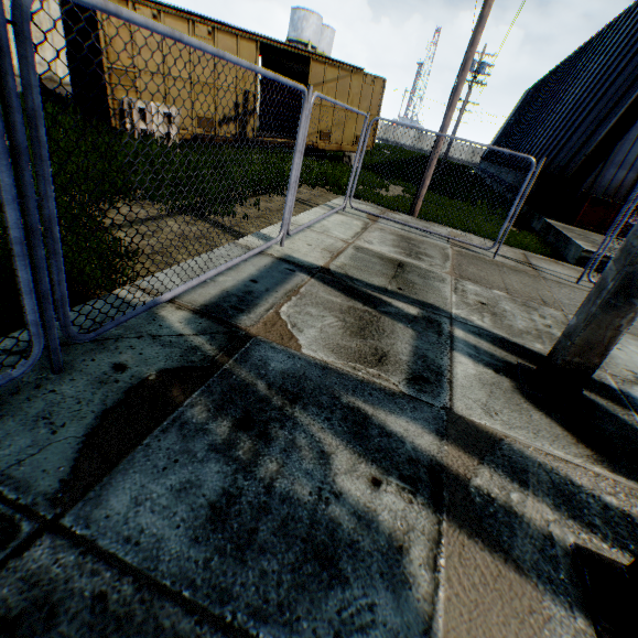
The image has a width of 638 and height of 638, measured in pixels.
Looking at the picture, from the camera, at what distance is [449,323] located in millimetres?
4572

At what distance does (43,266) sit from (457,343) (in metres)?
3.91

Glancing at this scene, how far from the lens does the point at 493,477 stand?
8.27 ft

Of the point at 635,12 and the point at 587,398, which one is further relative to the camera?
the point at 635,12

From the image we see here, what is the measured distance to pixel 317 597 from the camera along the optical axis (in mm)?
1665

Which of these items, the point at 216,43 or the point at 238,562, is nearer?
the point at 238,562

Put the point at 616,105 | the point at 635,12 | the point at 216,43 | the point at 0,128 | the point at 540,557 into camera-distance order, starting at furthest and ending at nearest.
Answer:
the point at 635,12
the point at 616,105
the point at 216,43
the point at 540,557
the point at 0,128

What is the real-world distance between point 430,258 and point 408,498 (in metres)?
5.55

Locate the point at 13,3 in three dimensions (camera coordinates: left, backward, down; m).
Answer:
(1.33, -1.54, -1.38)

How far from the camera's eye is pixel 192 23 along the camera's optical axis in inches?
423

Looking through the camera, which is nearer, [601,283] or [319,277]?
[601,283]

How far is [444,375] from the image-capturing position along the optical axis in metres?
3.51

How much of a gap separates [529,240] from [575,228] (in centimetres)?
360

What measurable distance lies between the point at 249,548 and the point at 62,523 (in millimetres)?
892

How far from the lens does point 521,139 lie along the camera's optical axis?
93.4 ft

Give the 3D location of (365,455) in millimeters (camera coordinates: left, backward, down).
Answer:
(-321, -2436, 940)

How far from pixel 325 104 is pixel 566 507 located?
17.0 metres

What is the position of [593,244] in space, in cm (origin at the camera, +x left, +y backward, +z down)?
(-814, -1036, -223)

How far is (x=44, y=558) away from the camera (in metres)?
1.57

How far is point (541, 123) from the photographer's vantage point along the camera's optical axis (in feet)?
79.5

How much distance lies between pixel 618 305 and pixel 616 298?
0.08 metres

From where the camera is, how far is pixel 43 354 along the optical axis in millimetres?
2575

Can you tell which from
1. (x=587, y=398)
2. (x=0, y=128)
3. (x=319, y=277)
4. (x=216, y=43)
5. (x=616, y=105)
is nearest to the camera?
(x=0, y=128)
